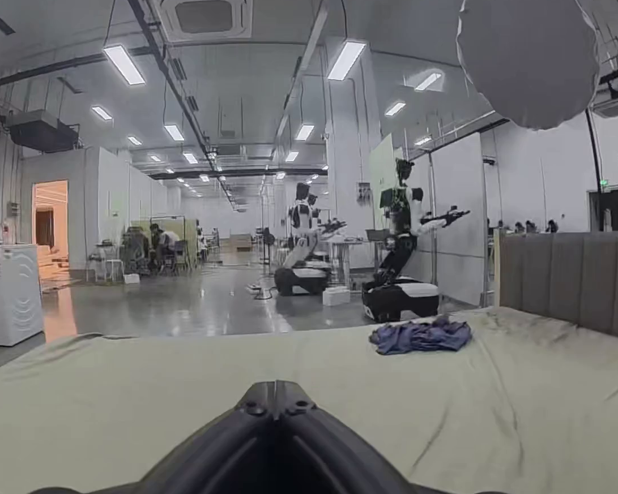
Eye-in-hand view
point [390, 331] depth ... 102.6 centimetres.
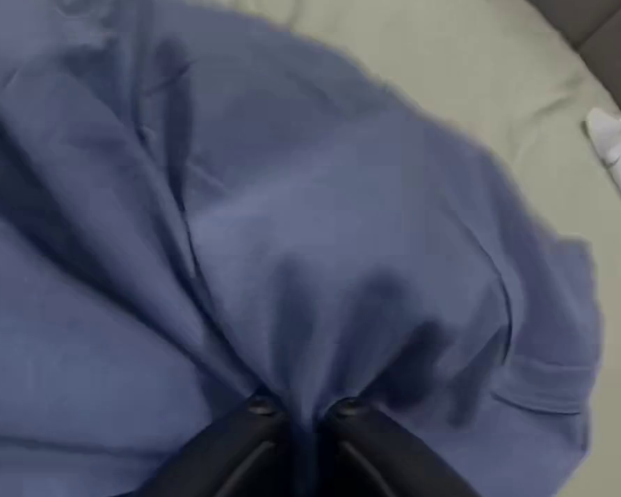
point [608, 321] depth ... 22.0 centimetres.
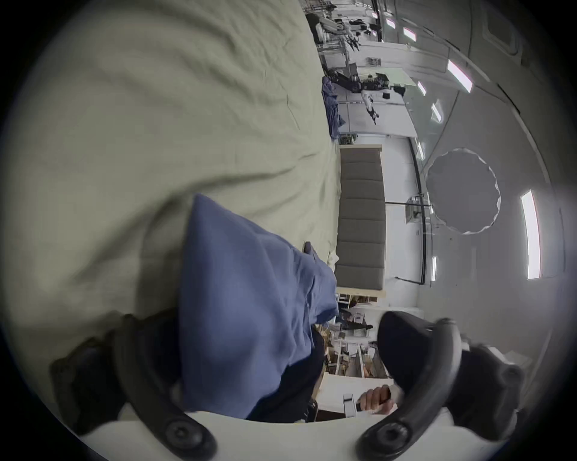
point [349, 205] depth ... 116.8 centimetres.
